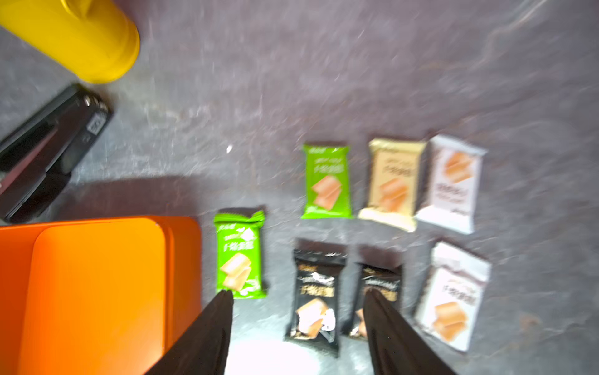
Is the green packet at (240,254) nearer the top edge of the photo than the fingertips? Yes.
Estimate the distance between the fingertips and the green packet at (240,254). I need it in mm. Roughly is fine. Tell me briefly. 129 millimeters.
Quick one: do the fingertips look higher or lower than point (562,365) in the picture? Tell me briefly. In the picture, the fingertips appear higher than point (562,365).
